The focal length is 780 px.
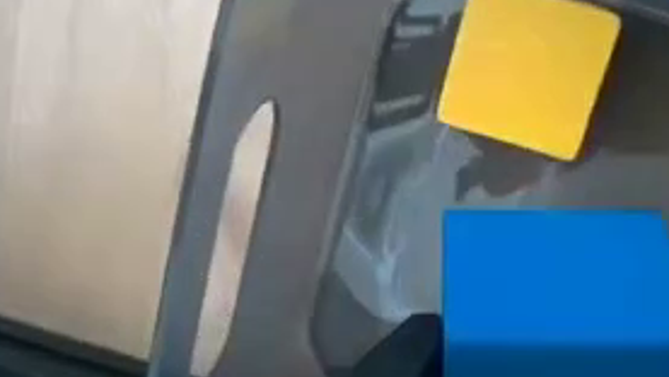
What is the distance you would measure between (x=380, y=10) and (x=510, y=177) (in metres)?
0.052

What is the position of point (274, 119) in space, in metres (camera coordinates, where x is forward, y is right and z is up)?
(0.205, -0.014, 0.017)

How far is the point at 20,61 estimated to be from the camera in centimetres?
21.8

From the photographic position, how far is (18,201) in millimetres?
230

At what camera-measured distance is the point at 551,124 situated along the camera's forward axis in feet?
0.503

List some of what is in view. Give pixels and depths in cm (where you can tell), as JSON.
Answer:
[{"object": "yellow cube", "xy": [532, 64], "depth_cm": 15.1}, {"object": "clear grey tray", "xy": [237, 64]}, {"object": "blue cube", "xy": [573, 320], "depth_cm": 8.6}]

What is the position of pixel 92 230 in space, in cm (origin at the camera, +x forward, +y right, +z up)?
(22.7, -6.4, -1.2)

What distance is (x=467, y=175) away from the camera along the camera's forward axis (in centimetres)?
19.6

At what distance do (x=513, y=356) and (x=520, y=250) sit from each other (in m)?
0.021

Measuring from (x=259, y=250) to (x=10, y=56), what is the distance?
0.079 m

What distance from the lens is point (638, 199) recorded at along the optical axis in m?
0.186

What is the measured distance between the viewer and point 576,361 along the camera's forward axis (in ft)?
0.273

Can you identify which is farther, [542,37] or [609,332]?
[542,37]

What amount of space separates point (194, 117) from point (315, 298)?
2.24 inches

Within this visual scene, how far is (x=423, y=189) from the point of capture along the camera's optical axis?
200 millimetres

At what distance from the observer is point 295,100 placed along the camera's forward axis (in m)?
0.202

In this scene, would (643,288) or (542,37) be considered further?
(542,37)

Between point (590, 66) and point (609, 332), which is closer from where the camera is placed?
point (609, 332)
